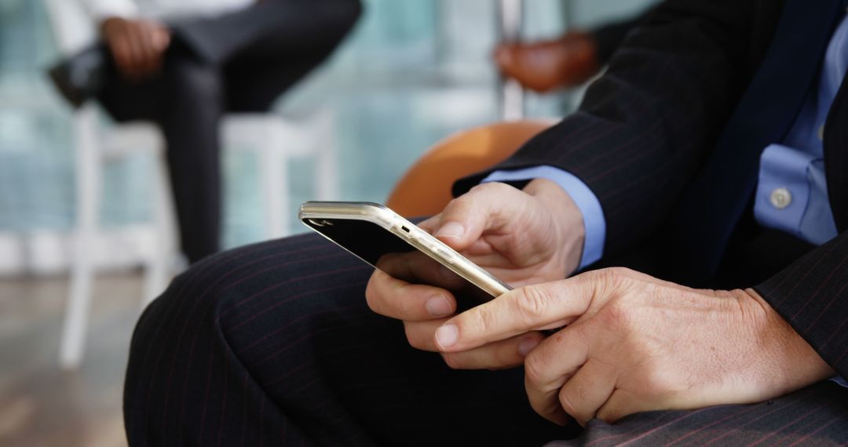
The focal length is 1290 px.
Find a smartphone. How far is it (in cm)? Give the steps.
Position in the image: (400, 247)
Edge pixels: (301, 205), (501, 293)
Size in the image = sqrt((501 - 301)**2 + (293 - 205)**2) = 219 px
Real size ~ 11.1 cm
Distance from the camera = focal length * real size / size in the image = 1290 * 11.1 / 219 = 65.4 cm
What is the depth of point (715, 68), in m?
0.89
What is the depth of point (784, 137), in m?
0.83
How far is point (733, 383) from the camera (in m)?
0.66
